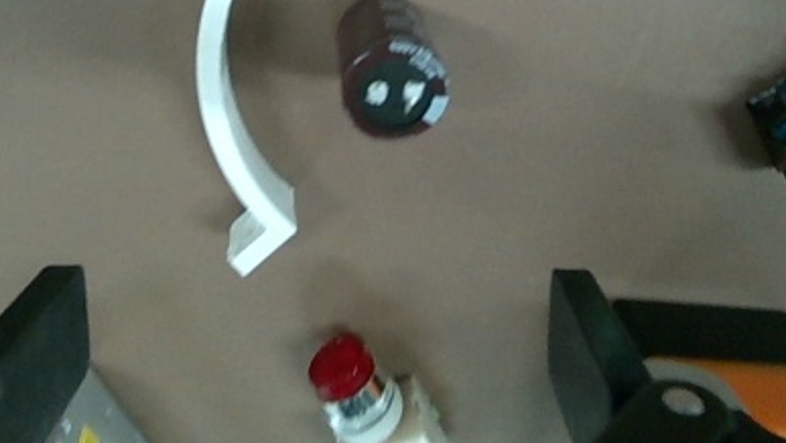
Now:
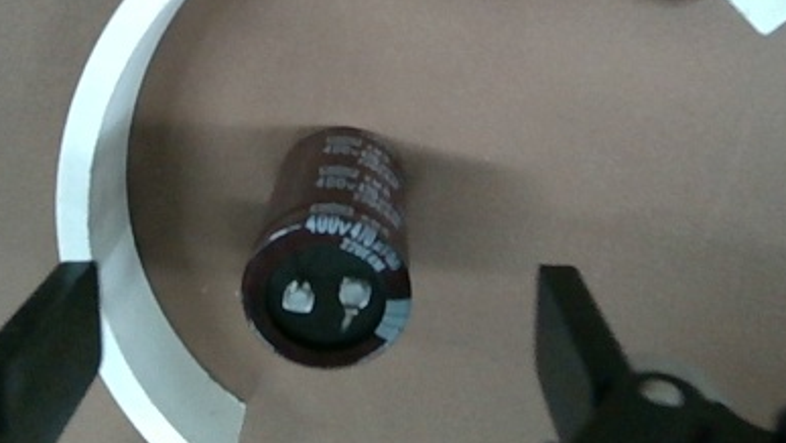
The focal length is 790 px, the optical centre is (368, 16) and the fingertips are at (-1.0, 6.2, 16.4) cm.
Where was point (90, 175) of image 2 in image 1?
[226, 14]
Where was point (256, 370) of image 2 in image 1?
[305, 163]
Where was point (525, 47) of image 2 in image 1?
out of view
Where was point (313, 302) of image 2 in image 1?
[385, 96]
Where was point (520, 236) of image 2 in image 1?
[498, 79]
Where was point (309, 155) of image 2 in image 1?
[368, 10]
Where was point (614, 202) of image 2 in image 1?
[562, 58]
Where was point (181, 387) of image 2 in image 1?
[259, 168]
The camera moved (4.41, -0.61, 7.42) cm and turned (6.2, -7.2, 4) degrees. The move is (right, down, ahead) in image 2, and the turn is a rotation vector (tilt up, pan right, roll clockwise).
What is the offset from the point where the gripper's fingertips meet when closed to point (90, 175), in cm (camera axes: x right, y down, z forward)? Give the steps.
Match in image 1: (226, 14)
Lens distortion: small
Corrected for the turn = (226, 14) rotated by (-6.2, 7.2, -4) degrees = (329, 106)
Disparity in x = 329 − 90 = 239 px
Pixels from centre = 329 − 368 = -39 px
Depth = (focal length × move right − pixels from centre × move ahead) / disparity = (790 × 4.41 − (-39) × 7.42) / 239 = (3483.9 − (-289.38)) / 239 = 3773.28 / 239 = 15.8 cm
Right of the camera = (x − centre x) × depth / focal length = (90 − 368) × 15.8 / 790 = -5.6 cm
Down from the camera = (y − centre y) × depth / focal length = (175 − 16) × 15.8 / 790 = 3.2 cm
Offset = (right, down, depth) − fingertips = (-5.6, 3.2, 15.8) − (-1.0, 6.2, 16.4) = (-4.6, -3.0, -0.6) cm
Between the fingers? no
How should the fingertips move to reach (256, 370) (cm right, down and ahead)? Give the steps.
Match in image 1: (305, 163)
Lens distortion: small
Corrected for the turn = (305, 163) rotated by (-6.2, 7.2, -4) degrees = (418, 254)
Disparity in x = 418 − 256 = 162 px
Pixels from centre = 418 − 368 = 50 px
Depth = (focal length × move right − pixels from centre × move ahead) / disparity = (790 × 4.41 − 50 × 7.42) / 162 = (3483.9 − 371) / 162 = 3112.9 / 162 = 19.2 cm
Right of the camera = (x − centre x) × depth / focal length = (256 − 368) × 19.2 / 790 = -2.7 cm
Down from the camera = (y − centre y) × depth / focal length = (370 − 16) × 19.2 / 790 = 8.6 cm
Offset = (right, down, depth) − fingertips = (-2.7, 8.6, 19.2) − (-1.0, 6.2, 16.4) = (-1.7, 2.4, 2.8) cm
Between the fingers? no
